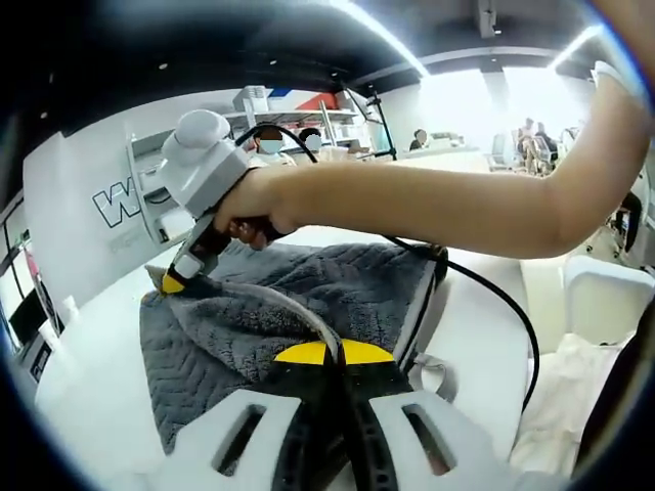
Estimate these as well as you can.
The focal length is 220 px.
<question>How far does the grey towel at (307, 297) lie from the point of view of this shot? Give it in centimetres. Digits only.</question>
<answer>15.4</answer>
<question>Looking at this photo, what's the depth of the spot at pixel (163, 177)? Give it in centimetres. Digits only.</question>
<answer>13.0</answer>
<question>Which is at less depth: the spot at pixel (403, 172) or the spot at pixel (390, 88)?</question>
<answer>spot at pixel (403, 172)</answer>
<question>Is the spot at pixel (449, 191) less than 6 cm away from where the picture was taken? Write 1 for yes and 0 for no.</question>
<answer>0</answer>
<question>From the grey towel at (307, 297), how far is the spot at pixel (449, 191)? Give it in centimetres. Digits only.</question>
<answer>12.3</answer>
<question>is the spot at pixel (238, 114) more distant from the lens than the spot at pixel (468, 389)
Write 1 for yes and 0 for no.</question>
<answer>1</answer>
